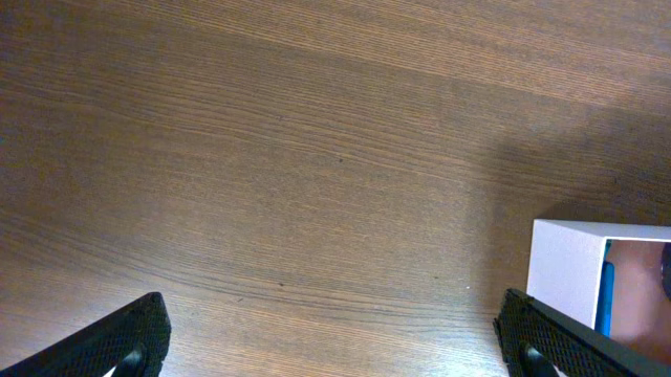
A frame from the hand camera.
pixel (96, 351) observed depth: 6.8 cm
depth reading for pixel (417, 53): 34.8 cm
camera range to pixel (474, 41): 34.8 cm
